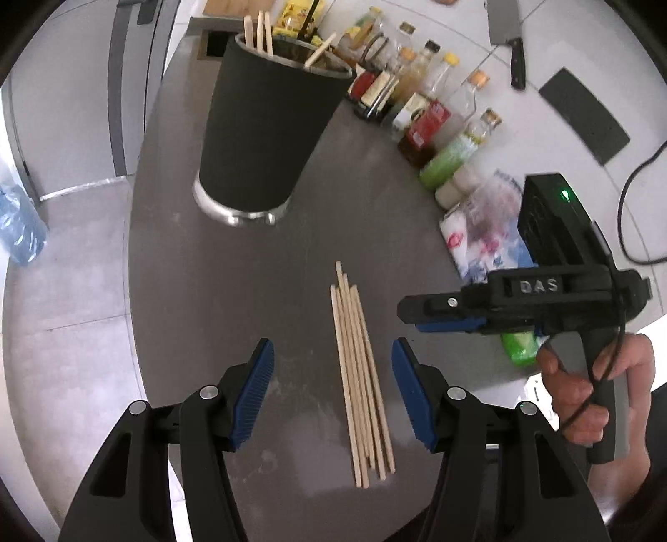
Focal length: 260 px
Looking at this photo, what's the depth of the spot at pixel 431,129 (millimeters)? 417 millimeters.
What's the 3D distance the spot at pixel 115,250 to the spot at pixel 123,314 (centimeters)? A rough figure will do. I get 33 centimeters.
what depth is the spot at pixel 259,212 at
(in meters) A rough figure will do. I'd estimate 0.25 meters.
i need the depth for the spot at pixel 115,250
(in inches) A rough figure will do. Estimated at 35 inches.
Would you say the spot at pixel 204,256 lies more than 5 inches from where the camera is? yes
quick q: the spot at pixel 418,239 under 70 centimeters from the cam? yes
